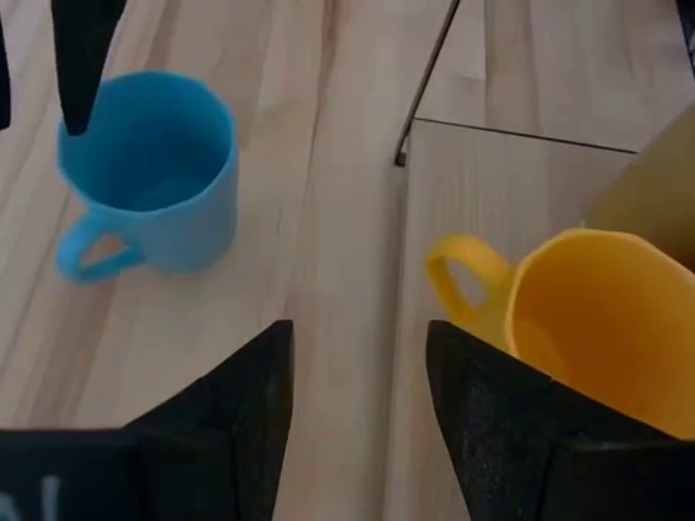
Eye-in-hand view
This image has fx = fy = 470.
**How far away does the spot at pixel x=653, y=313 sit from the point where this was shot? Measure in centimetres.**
20.0 cm

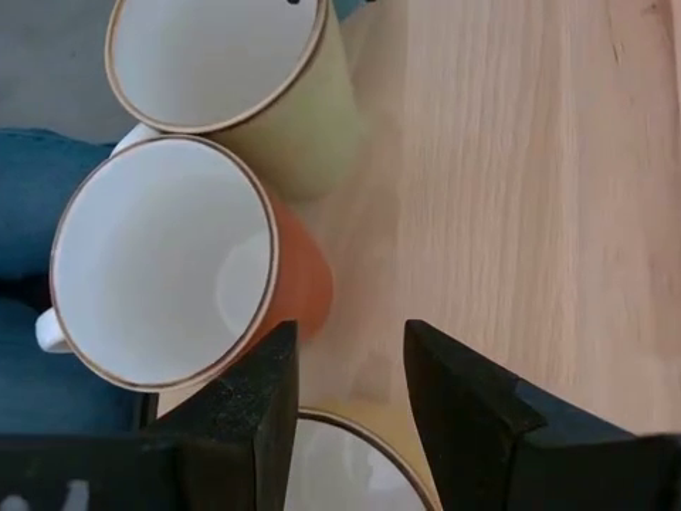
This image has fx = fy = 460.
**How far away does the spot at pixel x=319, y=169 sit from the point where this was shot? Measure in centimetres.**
24.2 cm

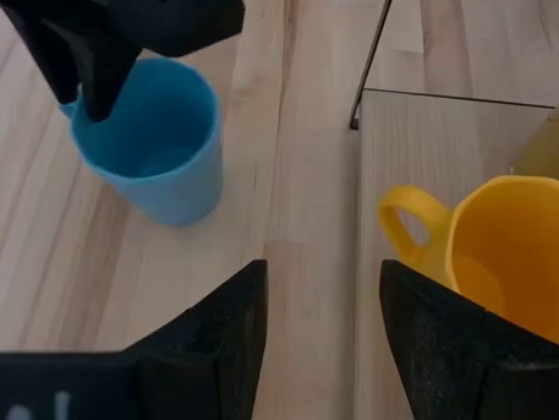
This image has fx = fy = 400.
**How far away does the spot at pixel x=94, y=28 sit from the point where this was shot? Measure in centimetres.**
18.9 cm

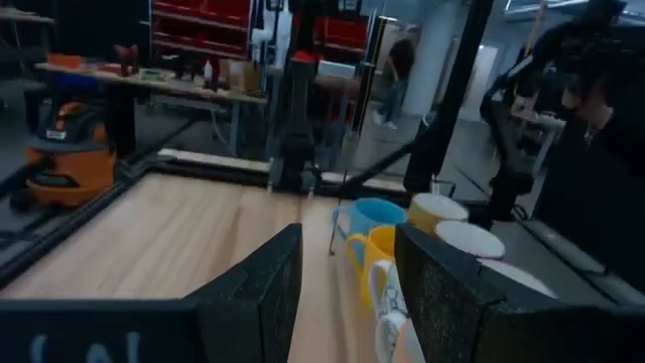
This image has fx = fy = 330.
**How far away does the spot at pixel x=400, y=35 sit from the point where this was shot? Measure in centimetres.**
461.7 cm

